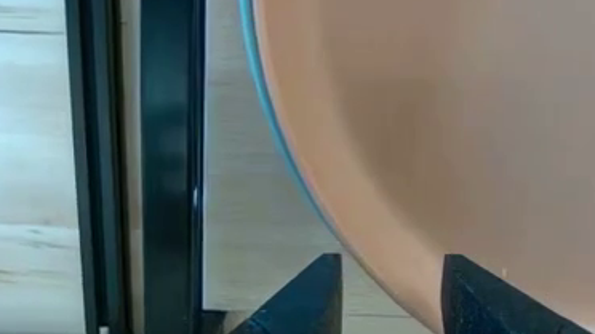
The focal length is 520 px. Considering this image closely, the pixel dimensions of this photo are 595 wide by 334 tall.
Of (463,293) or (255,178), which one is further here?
(255,178)

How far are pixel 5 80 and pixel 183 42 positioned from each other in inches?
8.88

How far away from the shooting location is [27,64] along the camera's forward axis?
293 mm

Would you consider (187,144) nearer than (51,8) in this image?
Yes

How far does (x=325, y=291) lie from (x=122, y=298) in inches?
9.97

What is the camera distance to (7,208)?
0.311 meters

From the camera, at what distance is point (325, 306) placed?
7.8 centimetres

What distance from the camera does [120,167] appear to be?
300 millimetres

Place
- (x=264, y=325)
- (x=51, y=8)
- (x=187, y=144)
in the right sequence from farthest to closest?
(x=51, y=8), (x=187, y=144), (x=264, y=325)

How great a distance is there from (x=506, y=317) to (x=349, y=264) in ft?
0.802

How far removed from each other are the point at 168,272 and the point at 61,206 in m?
0.211

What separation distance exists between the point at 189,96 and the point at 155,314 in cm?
5.3

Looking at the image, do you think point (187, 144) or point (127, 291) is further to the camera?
point (127, 291)

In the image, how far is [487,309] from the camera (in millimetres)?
75

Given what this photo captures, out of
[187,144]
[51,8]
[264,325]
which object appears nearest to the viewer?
[264,325]

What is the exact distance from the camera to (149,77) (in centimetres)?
11.5

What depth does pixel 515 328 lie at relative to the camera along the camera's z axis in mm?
68

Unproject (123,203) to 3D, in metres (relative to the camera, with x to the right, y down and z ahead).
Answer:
(-0.097, 0.021, 0.303)

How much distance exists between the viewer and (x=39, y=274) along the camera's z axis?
318 mm

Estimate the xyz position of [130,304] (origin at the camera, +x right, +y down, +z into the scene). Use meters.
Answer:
(-0.097, 0.081, 0.312)

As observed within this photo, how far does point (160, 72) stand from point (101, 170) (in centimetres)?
19.6

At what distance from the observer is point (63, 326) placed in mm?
324

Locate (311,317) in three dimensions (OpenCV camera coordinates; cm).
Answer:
(0.2, 2.2, 7.4)
